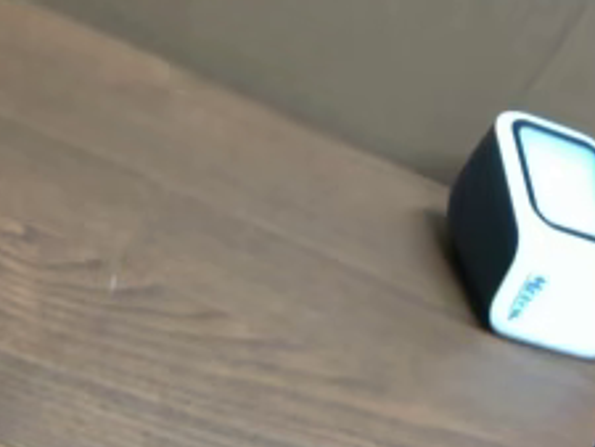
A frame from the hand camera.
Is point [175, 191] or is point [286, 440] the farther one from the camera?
point [175, 191]
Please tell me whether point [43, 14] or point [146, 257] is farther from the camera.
point [43, 14]
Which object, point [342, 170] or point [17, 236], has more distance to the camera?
point [342, 170]
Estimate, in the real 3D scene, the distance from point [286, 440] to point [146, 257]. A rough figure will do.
about 4 inches
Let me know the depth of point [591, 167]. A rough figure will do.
about 22 inches
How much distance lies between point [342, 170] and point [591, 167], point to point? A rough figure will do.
about 6 inches
